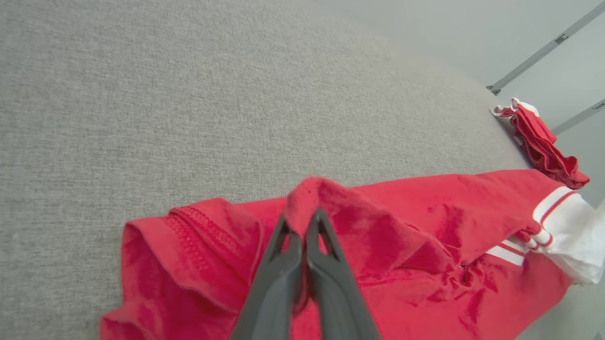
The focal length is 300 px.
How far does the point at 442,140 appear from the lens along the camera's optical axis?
13.10 inches

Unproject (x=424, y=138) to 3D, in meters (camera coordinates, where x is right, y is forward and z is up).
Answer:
(0.128, 0.312, 0.033)

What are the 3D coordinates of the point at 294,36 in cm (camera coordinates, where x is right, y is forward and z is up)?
(-0.7, 29.1, 12.6)

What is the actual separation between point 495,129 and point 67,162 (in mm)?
534

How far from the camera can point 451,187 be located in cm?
26.1

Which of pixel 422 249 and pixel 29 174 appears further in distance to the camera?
pixel 422 249

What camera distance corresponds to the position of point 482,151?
1.256ft

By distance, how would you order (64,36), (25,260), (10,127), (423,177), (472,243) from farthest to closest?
(423,177) → (472,243) → (64,36) → (10,127) → (25,260)

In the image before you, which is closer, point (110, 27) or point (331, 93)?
point (110, 27)

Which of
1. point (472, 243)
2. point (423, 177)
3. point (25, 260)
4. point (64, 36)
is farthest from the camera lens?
point (423, 177)

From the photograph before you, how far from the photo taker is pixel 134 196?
14.2 cm

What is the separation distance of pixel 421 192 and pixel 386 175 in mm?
32

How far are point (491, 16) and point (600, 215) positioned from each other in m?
0.845

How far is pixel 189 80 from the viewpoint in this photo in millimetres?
195

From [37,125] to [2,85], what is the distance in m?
0.027

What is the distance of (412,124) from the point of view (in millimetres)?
315

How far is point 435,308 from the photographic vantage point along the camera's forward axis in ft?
0.643

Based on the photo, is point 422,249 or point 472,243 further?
point 472,243

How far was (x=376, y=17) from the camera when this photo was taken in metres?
0.805

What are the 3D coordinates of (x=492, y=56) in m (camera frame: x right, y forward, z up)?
(0.652, 1.021, 0.392)

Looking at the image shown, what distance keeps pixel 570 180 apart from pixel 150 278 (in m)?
0.579

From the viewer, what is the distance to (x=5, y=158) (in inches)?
4.89

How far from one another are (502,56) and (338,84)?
1.054m
